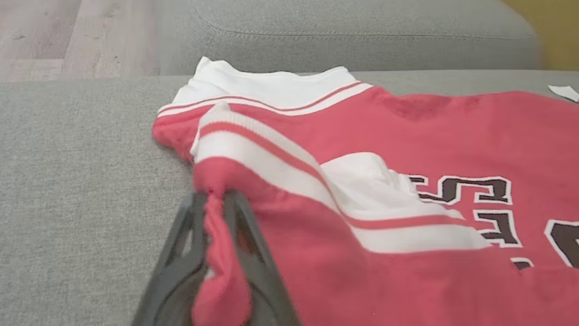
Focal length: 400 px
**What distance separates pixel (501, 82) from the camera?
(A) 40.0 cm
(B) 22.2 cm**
A

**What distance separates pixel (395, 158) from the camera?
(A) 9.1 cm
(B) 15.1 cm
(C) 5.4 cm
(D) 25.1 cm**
D

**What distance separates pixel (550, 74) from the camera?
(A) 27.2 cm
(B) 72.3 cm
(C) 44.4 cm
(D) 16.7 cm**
C

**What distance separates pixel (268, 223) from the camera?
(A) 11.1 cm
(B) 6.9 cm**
A

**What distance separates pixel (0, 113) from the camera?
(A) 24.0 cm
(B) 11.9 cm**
A

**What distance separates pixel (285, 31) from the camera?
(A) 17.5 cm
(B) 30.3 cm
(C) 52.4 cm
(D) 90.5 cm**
C

